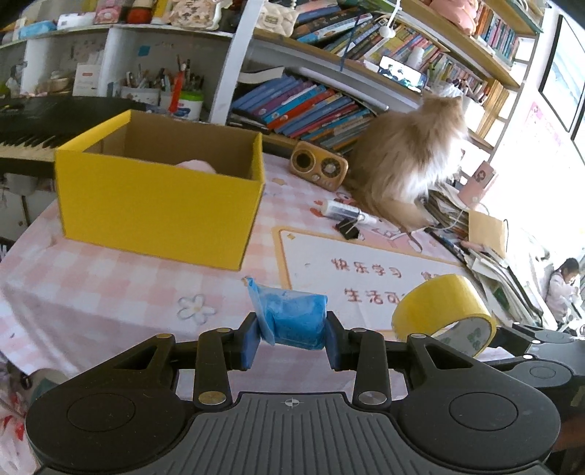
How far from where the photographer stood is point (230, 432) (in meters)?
0.05

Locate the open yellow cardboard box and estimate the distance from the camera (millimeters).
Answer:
[157,205], 249 millimeters

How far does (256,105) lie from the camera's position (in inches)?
27.72

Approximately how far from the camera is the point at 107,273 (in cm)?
24.5

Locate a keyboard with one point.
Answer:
(26, 139)

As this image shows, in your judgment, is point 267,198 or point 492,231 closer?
point 267,198

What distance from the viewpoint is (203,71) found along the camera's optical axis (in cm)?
74.5

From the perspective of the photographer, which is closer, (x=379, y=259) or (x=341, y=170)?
(x=379, y=259)

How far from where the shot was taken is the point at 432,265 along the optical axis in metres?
0.52

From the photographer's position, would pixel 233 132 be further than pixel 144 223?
Yes

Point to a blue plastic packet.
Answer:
[292, 321]

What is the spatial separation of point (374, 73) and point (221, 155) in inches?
20.32

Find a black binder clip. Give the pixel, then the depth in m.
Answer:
(348, 228), 0.481 m

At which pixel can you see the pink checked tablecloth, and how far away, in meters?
(109, 288), 0.233 meters

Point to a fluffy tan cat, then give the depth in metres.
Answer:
(406, 160), 0.598 metres

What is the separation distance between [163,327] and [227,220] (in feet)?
0.41

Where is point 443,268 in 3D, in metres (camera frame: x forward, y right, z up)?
(0.530, 0.325, -0.034)

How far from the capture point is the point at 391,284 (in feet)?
1.35

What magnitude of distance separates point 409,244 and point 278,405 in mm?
564

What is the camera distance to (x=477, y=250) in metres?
0.64

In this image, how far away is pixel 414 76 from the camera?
24.57 inches

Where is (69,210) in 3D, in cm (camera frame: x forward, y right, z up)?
(22.9, -25.4, 4.8)

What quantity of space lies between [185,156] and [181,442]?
454mm
